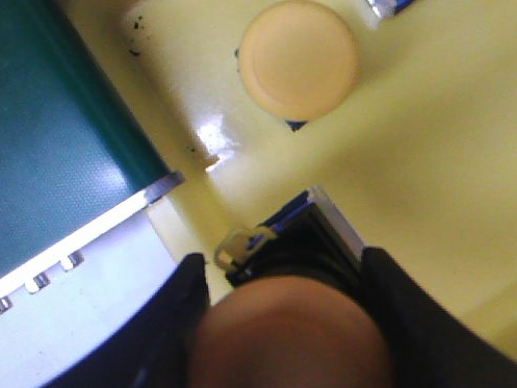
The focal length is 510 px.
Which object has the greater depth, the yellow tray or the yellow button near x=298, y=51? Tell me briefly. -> The yellow tray is further away.
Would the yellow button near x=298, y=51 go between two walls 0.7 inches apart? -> No
